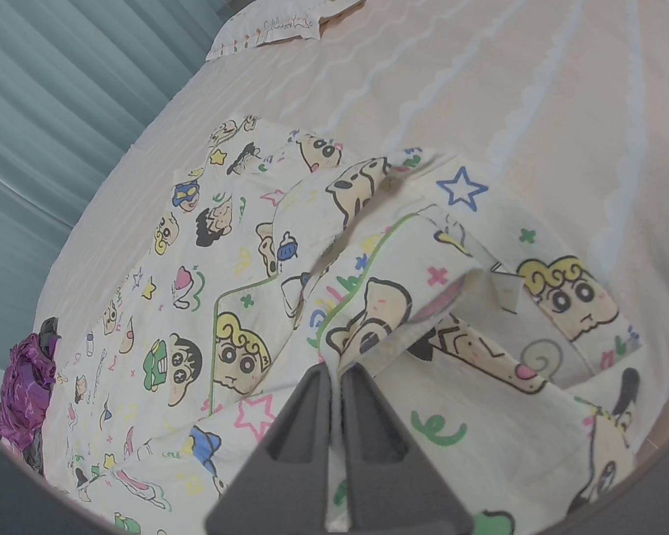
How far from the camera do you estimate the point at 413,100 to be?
17.6 cm

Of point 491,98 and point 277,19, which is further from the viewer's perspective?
point 277,19

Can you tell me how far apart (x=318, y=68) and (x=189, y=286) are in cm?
30.3

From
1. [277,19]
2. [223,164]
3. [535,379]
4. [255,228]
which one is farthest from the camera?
[277,19]

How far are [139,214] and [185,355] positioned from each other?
33.5 cm

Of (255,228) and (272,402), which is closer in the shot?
(272,402)

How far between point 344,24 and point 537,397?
521mm

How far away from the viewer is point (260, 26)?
431 mm

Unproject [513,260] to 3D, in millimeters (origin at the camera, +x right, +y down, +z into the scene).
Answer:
(84, -1, 105)

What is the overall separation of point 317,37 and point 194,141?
286 millimetres

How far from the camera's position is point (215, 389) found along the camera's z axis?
13.5 cm

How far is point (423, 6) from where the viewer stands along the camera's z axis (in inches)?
9.45

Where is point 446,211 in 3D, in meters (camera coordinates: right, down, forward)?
(0.061, -0.029, 0.130)

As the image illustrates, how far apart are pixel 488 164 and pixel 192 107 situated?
27.33 inches

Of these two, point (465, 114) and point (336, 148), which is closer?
point (465, 114)

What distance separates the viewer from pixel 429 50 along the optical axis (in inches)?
7.57

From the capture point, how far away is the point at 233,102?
0.37 metres

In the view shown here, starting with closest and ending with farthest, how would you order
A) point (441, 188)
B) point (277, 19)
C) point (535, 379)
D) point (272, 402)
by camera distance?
point (535, 379) < point (272, 402) < point (441, 188) < point (277, 19)

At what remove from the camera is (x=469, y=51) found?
0.552 ft

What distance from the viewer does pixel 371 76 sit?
214 mm

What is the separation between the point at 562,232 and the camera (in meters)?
0.10

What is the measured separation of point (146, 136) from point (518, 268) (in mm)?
1094

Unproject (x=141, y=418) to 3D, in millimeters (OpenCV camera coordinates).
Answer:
(-170, 141, 179)
